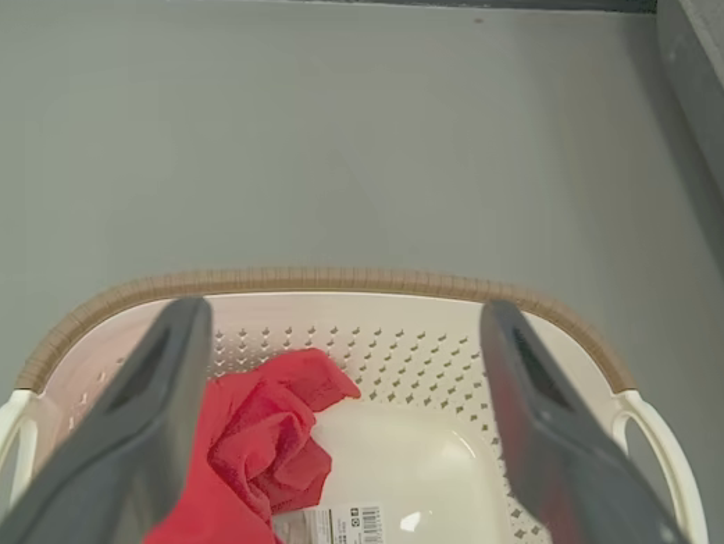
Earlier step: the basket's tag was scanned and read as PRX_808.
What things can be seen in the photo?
A pale basket with handles, a red cloth, a label with a barcode, two gripper fingers and a plain grey surface are in view.

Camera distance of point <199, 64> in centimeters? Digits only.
61.3

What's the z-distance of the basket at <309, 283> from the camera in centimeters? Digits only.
36.2

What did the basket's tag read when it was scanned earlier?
The basket's tag read PRX_808.

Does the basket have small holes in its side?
Yes, its side has rows of small holes.

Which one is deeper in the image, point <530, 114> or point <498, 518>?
point <530, 114>

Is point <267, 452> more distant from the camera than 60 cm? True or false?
False

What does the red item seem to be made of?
Soft fabric

